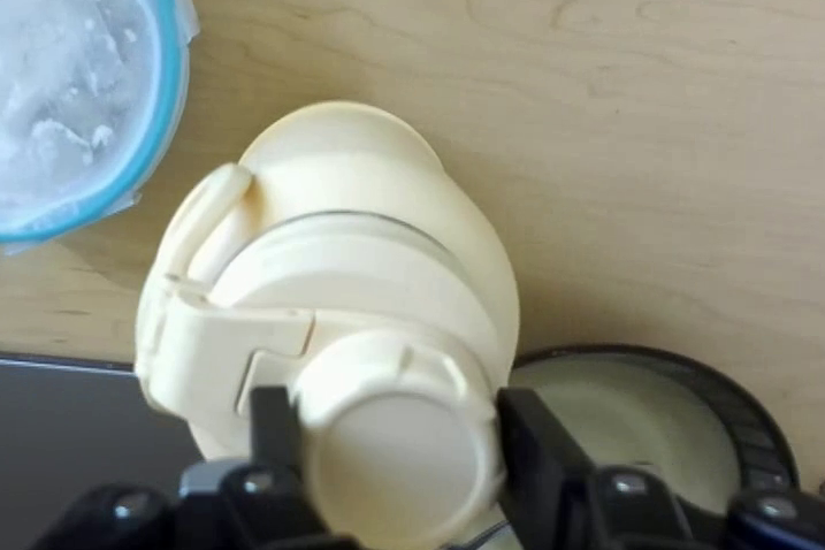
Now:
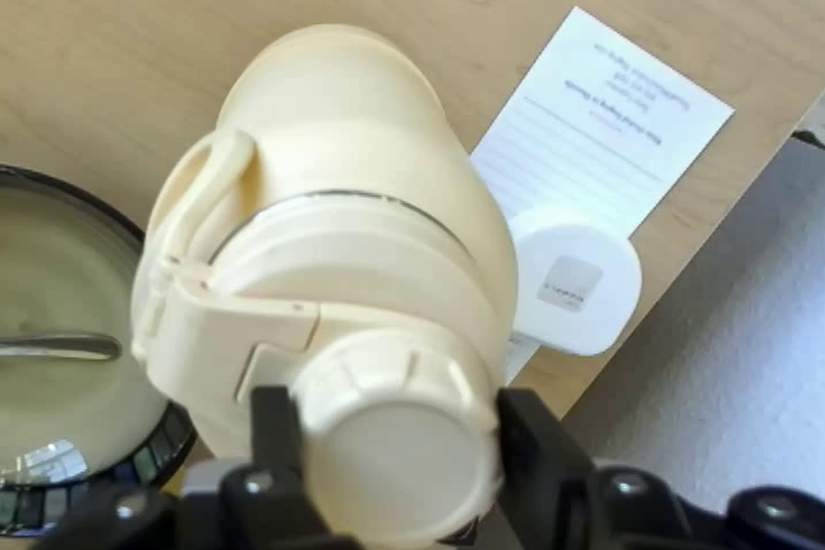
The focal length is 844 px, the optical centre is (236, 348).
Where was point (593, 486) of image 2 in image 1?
on the gripper
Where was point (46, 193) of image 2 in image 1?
[571, 358]
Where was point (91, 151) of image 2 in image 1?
[576, 302]
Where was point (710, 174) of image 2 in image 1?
out of view
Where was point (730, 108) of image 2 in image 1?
out of view
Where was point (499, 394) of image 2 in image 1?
on the gripper
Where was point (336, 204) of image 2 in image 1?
moved
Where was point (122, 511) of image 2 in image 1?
on the gripper
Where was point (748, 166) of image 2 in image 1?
out of view
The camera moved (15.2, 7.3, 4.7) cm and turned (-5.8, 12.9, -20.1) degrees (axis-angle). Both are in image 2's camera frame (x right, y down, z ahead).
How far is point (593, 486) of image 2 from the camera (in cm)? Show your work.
Same point in image 1: it moves with the camera, so can't triangulate
Estimated depth: about 12.6 cm
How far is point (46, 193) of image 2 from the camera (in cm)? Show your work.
Same point in image 1: (571, 358)
Lens distortion: small
Without the rotation = (571, 358) rotated by (5.8, -12.9, 20.1) degrees = (361, 352)
Parallax in x = 361 - 46 = 315 px
Pixels from centre = 361 - 236 = 125 px
Depth = (focal length * move right - pixels from centre * move ahead) / parallax = (844 * 15.2 - 125 * 4.7) / 315 = (12828.8 - 587.5) / 315 = 12241.3 / 315 = 38.9 cm
